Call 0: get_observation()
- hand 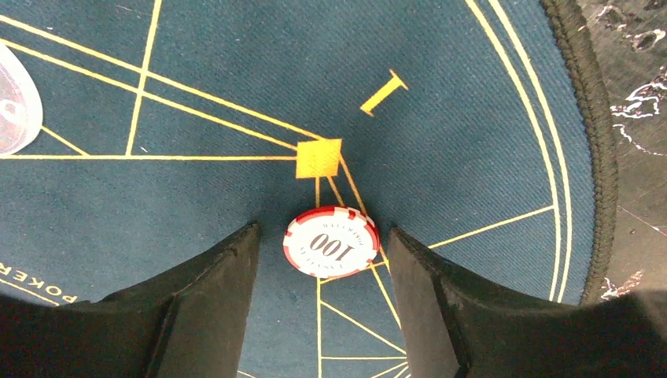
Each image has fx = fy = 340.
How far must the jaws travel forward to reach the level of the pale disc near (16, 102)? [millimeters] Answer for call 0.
11
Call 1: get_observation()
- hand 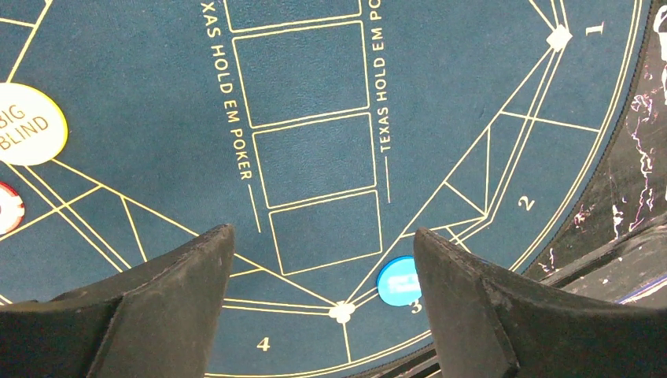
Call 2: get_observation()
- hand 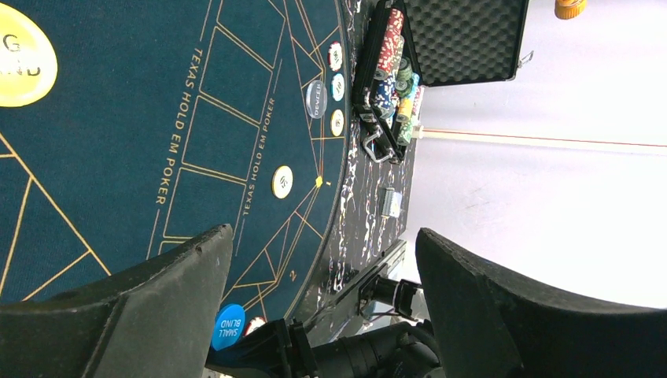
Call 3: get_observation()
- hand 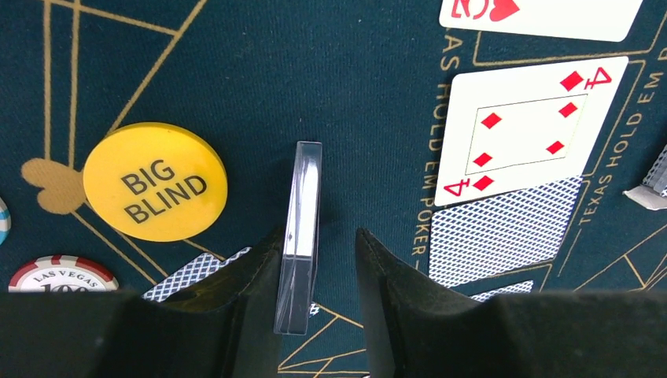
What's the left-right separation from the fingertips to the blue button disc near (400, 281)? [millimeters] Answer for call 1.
right: 68
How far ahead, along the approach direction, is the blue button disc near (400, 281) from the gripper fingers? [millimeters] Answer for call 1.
53
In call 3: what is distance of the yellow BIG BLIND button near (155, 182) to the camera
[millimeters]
126
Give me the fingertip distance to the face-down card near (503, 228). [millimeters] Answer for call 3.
110
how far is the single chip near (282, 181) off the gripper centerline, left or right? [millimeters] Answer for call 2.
left: 52
